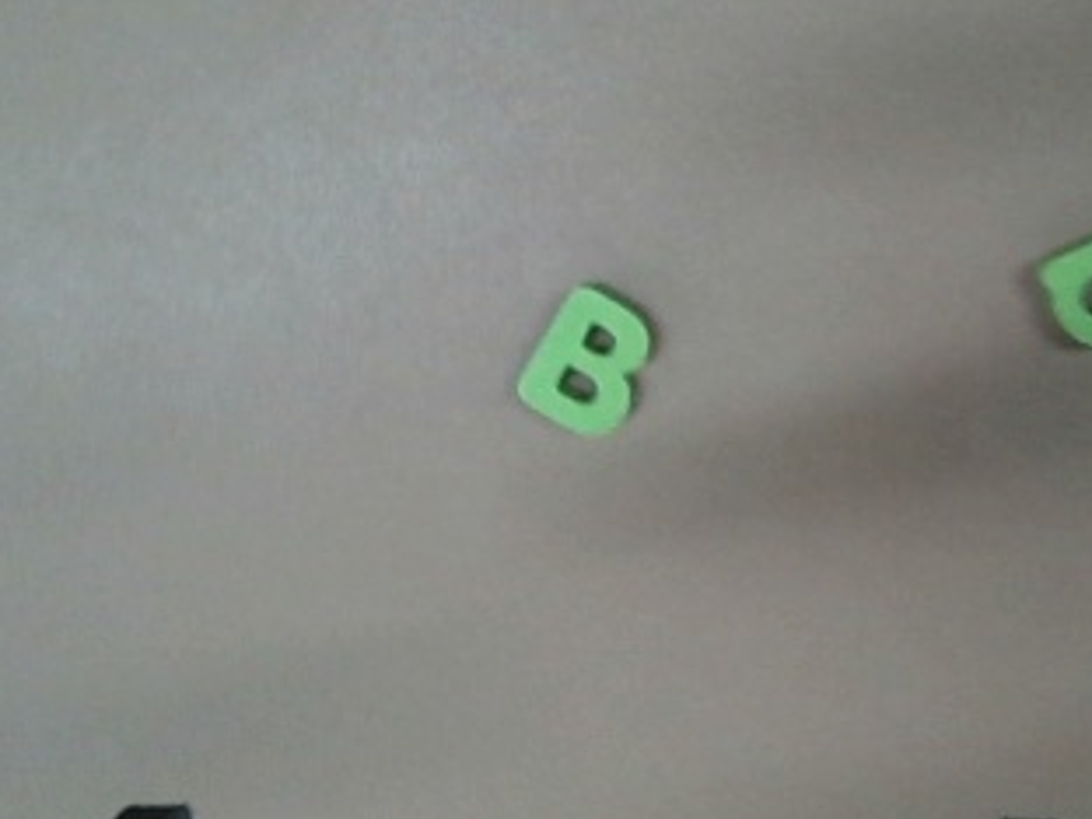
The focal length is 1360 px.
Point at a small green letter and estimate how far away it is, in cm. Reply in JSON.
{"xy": [596, 341], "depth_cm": 32.0}
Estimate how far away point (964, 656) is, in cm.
32.8
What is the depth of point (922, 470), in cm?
32.1
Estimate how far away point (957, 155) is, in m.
0.308
